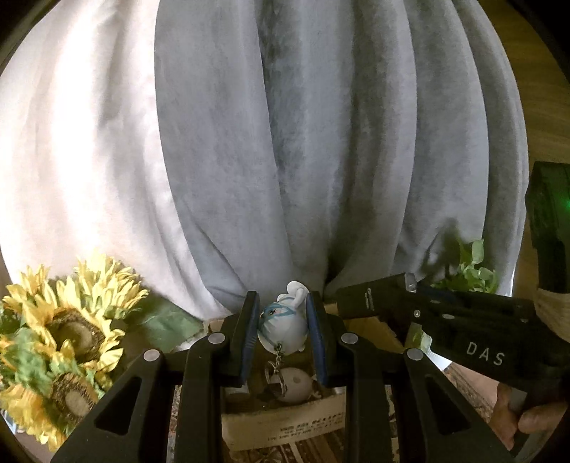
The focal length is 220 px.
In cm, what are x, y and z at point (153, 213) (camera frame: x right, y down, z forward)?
(-17.0, -3.8, 25.0)

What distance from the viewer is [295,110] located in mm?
207

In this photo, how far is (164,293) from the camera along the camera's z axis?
26.0 cm

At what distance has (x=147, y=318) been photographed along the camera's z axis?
0.719 feet

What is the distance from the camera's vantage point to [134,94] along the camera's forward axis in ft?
0.62

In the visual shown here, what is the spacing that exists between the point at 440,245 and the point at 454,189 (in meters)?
0.13

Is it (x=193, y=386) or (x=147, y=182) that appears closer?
(x=193, y=386)

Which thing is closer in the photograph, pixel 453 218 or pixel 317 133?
pixel 317 133

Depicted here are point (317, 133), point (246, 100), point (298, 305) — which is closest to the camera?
point (298, 305)

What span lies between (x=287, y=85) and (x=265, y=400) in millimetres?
433

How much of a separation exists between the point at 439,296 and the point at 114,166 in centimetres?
33.0

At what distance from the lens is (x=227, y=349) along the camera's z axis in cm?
7.4

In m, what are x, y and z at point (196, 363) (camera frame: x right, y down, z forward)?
(-0.029, 0.042, 0.062)

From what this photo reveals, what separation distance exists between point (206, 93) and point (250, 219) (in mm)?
146

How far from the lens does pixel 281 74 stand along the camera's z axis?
7.48 inches

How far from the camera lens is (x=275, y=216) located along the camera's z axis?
0.24m

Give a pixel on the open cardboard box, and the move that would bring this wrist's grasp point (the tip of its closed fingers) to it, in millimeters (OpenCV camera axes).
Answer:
(285, 424), offset (3, 155, 37)

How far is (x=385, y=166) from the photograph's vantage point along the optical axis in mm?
229
